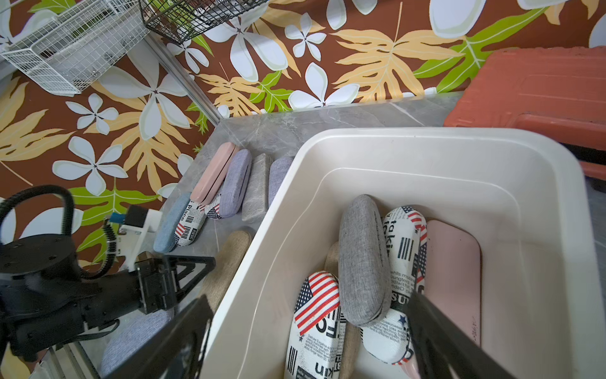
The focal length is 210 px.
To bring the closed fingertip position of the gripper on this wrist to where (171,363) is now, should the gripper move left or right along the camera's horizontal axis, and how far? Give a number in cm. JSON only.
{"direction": "left", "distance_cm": 4.7}

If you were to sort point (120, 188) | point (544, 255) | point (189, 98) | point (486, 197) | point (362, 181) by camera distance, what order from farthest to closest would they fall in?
point (189, 98), point (120, 188), point (362, 181), point (486, 197), point (544, 255)

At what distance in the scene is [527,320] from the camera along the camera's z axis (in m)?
0.149

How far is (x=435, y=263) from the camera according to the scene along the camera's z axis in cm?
24.9

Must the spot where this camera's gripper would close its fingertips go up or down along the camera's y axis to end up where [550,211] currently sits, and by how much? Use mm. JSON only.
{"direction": "up", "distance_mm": 37}

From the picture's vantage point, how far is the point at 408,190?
10.30 inches

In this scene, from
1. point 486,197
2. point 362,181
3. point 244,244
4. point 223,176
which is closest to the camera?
point 486,197

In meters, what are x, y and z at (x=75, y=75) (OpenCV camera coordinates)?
(-0.450, -0.211, 0.422)

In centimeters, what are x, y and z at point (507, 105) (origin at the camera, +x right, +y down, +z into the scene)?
(30.0, -11.3, 30.9)

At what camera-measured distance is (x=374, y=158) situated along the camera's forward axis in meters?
0.249

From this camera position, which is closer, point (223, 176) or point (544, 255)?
point (544, 255)

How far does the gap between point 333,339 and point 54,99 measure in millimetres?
764

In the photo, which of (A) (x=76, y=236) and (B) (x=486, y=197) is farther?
(A) (x=76, y=236)

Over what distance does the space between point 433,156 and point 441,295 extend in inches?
5.65

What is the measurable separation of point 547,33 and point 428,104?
17.9 cm

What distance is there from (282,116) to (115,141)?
0.481 meters

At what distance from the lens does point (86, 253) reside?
574 millimetres

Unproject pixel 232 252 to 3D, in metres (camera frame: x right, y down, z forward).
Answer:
(-0.146, 0.125, 0.450)

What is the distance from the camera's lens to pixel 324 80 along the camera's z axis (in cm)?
56.0

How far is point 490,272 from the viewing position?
0.232m

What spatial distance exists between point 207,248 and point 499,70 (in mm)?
639

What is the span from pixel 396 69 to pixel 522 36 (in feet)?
0.646

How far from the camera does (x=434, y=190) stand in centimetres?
24.2

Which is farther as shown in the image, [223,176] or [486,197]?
[223,176]

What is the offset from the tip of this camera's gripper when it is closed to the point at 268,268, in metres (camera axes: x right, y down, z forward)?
(-0.036, 0.027, 0.130)

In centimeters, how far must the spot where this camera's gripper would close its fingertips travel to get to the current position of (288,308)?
18.6

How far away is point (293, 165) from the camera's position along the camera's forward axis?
0.254 m
